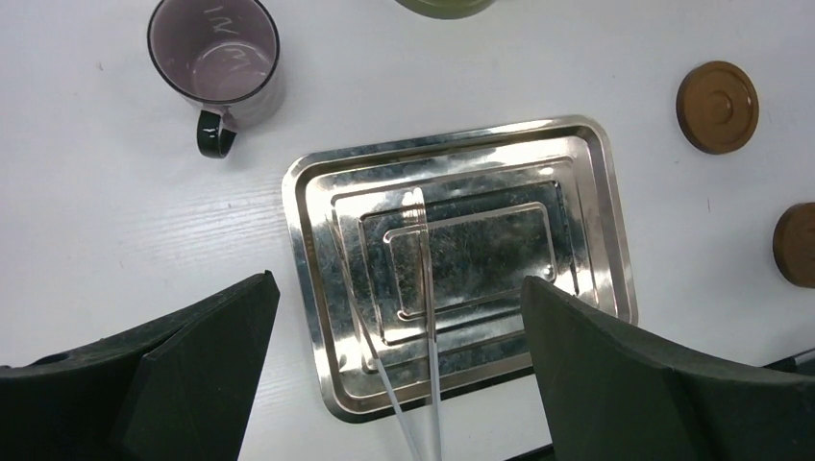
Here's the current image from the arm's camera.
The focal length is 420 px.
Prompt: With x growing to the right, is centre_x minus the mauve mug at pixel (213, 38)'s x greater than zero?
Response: yes

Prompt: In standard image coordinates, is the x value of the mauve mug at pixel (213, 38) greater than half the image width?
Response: no

